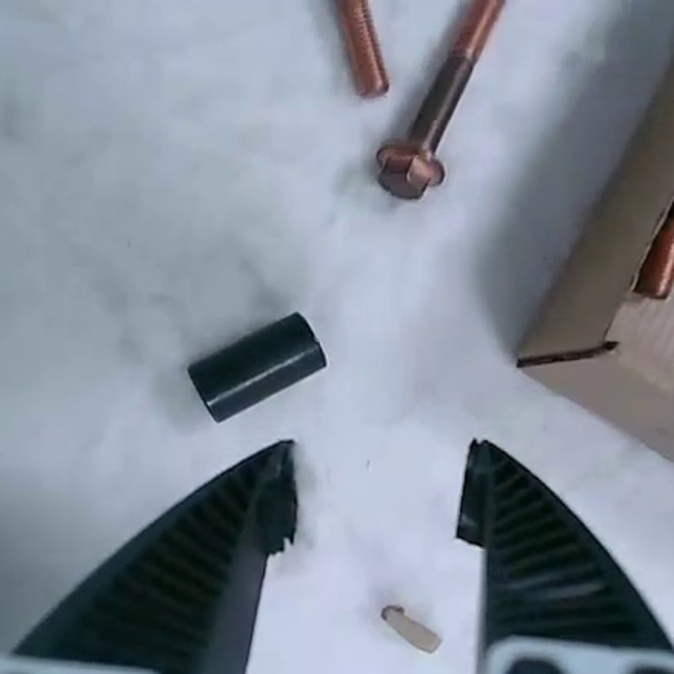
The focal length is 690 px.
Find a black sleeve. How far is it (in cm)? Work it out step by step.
Location: (257, 368)
Endpoints: (200, 395), (314, 337)
Apparent size = √((314 - 200)² + (395 - 337)²) = 128 px
Real size ≈ 3.3 cm
Depth = focal length · real size / apparent size = 690 · 3.3 / 128 = 17.8 cm
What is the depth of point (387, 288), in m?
0.204
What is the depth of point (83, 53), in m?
0.199
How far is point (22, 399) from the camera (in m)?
0.188
